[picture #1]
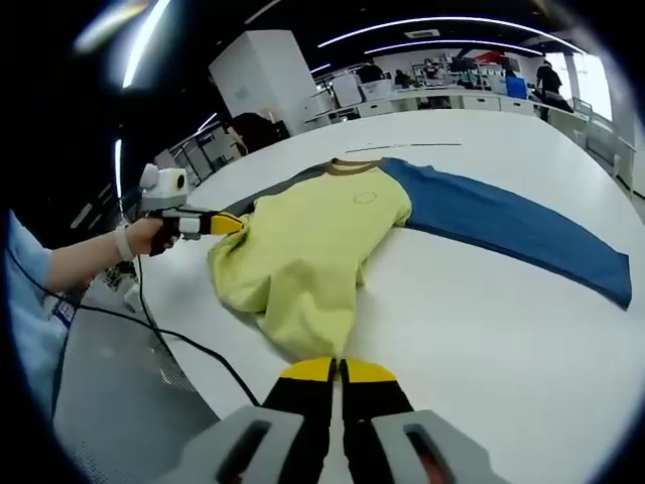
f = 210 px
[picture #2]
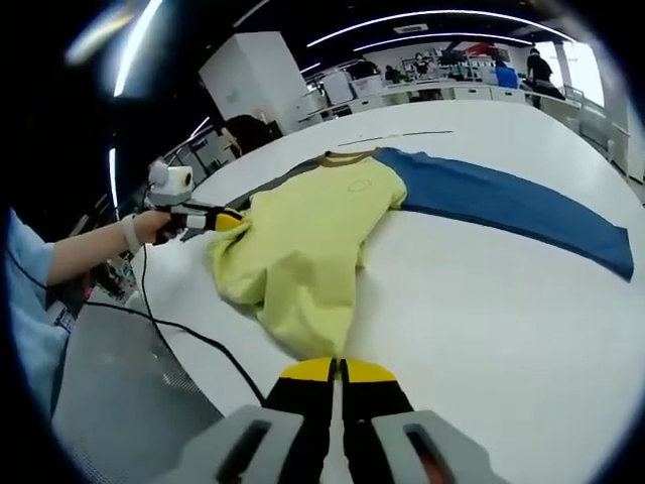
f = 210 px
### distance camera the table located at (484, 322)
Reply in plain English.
Around 0.108 metres.

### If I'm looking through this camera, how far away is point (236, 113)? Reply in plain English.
About 2.313 metres.

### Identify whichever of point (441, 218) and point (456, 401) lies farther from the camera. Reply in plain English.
It's point (441, 218).

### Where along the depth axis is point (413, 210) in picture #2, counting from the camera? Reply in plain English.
I'd estimate 0.212 metres.

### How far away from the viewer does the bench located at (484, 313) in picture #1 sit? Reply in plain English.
Estimated at 0.125 metres.

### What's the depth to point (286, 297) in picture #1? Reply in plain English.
Its depth is about 0.155 metres.

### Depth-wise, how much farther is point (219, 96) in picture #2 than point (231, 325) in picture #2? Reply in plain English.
Approximately 1.948 metres.

